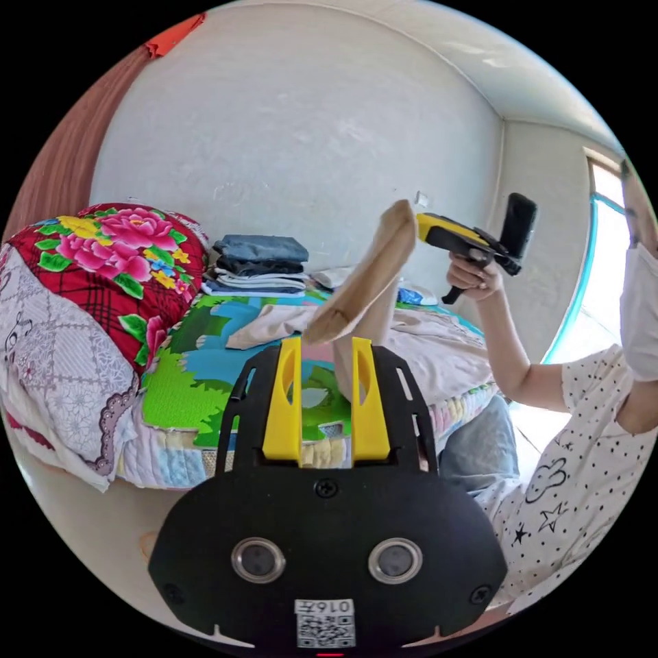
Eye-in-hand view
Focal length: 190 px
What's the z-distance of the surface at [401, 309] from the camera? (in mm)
1106mm
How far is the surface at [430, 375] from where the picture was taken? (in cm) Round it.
57cm
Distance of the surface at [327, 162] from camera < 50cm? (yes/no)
no
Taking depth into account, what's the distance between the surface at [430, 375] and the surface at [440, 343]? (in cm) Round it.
30cm
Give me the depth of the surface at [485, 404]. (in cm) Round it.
65cm
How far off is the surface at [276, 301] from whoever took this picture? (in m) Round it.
0.85m
